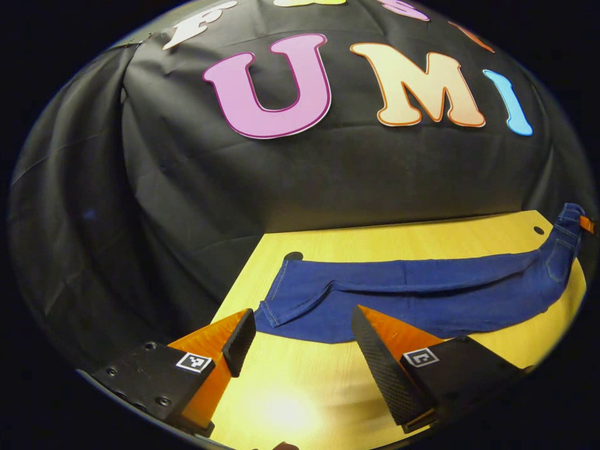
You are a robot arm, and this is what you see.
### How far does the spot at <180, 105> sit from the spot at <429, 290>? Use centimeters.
78.2 cm.

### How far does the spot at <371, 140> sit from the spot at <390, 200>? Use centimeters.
19.1 cm.

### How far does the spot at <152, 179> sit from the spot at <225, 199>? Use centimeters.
28.9 cm.

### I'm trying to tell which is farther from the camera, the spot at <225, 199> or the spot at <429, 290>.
The spot at <225, 199>.

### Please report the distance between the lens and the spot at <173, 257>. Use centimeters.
64.6 cm.

